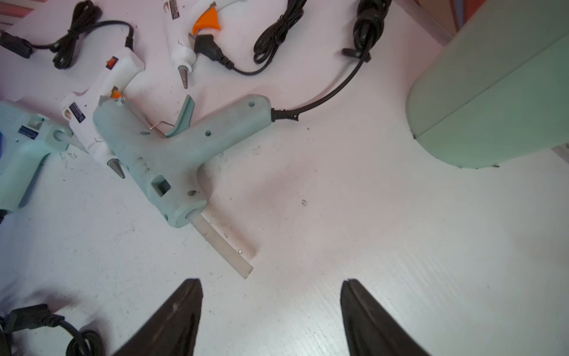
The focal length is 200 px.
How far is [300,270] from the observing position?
0.189 m

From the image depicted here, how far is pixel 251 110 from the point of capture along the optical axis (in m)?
0.193

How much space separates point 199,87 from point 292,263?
0.705ft

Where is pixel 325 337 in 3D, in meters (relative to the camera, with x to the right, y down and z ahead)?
(0.045, 0.132, 0.176)

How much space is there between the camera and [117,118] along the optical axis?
19.8 centimetres

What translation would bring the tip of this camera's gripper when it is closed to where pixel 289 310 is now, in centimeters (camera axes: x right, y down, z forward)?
(1.3, 6.4, 8.9)

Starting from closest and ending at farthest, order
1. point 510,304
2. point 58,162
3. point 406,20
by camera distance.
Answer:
point 510,304 < point 406,20 < point 58,162

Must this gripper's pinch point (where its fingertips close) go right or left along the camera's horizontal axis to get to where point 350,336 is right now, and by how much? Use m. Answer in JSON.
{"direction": "right", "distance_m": 0.035}

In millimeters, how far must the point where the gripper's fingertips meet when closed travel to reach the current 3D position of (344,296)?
36

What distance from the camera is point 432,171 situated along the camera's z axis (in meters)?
0.189

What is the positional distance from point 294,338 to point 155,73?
1.047ft

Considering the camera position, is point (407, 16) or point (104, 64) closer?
point (407, 16)

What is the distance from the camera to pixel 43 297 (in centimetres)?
21.6

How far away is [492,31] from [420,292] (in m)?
0.181

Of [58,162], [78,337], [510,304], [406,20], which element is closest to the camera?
[510,304]

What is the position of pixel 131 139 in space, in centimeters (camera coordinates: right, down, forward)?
(-13.8, -3.4, 19.1)

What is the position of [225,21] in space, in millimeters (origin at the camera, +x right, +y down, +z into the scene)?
(-64, -188, 257)

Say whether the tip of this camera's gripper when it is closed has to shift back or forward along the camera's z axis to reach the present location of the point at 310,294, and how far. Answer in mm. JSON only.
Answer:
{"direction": "forward", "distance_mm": 89}

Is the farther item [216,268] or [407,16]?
[407,16]

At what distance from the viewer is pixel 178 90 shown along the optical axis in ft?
0.803

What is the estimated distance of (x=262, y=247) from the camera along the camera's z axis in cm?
19.7

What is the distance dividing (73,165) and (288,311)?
0.973ft

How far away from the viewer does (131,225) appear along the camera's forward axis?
0.718ft

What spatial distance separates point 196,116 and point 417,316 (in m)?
0.287

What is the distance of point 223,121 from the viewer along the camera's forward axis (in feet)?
0.634

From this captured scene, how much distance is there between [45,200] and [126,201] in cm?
10.9
